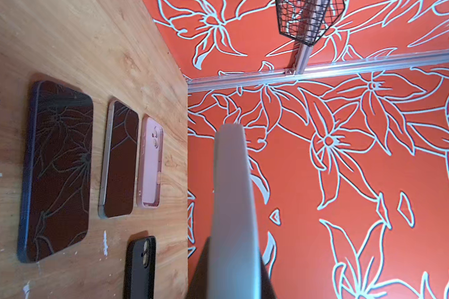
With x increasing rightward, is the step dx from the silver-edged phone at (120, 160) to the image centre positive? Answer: yes
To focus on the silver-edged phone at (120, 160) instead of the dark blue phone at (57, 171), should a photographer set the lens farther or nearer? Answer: farther
